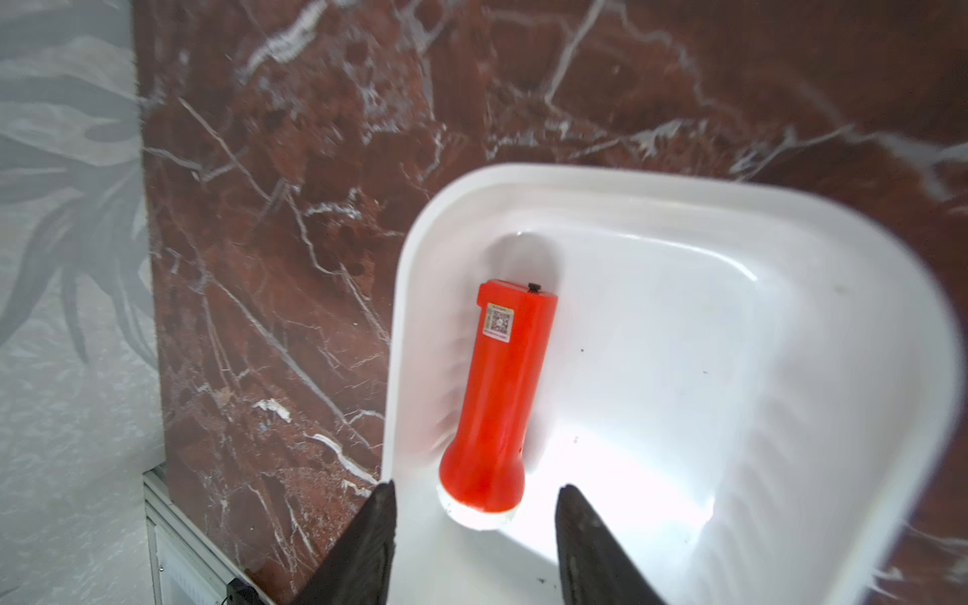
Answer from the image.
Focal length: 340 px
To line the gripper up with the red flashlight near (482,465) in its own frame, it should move 0.004 meters right and 0.057 meters down.
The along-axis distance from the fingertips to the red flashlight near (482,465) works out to 0.058 meters.
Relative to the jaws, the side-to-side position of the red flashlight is 0.004 meters right.
